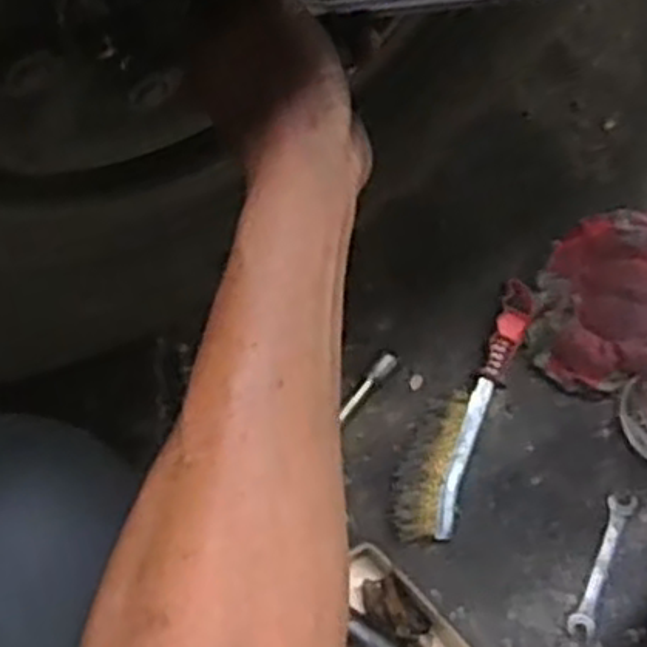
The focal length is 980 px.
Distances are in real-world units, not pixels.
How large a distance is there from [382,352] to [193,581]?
21.11 inches

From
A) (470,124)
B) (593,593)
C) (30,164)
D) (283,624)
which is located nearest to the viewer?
(283,624)

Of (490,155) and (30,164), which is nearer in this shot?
(30,164)

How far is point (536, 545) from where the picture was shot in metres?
0.818

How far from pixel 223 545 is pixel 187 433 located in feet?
0.138

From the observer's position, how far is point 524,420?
85.4 centimetres

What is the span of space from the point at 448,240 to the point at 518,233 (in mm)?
64

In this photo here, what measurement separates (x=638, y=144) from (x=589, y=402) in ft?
0.850

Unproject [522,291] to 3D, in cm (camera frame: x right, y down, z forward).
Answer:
(17.4, -3.0, 87.0)

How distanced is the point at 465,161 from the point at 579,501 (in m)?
0.312

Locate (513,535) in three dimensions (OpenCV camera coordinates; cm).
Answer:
(15.3, 16.9, 81.9)

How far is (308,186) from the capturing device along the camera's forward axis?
0.376 meters

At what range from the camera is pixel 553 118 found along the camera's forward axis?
3.046ft

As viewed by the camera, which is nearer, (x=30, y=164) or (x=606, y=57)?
(x=30, y=164)

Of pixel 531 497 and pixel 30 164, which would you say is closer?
pixel 30 164

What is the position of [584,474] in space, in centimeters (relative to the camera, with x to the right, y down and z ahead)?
(21.6, 12.4, 84.0)

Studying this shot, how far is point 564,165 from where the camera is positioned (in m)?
0.917

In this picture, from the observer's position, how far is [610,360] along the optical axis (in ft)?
2.774

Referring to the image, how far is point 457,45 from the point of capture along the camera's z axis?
899mm

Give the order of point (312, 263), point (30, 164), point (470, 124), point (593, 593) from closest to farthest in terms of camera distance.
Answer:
point (312, 263)
point (30, 164)
point (593, 593)
point (470, 124)

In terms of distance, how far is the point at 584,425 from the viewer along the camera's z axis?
85.2cm

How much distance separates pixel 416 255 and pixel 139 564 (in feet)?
1.955

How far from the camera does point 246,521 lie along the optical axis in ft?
1.087
